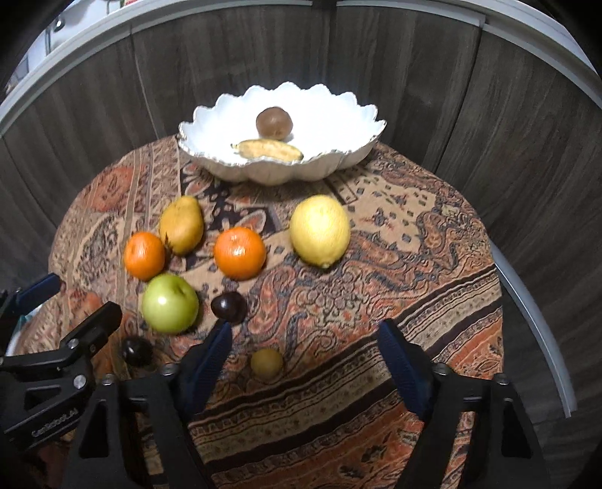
Is point (415, 314) more than 24 cm from where the picture was taken?
Answer: nope
Which is closer to the camera if you compare point (283, 170) and point (144, 351)?
Answer: Point (144, 351), by the look of it.
Let me know the depth of point (356, 298).
Answer: It's roughly 19.6 cm from the lens.
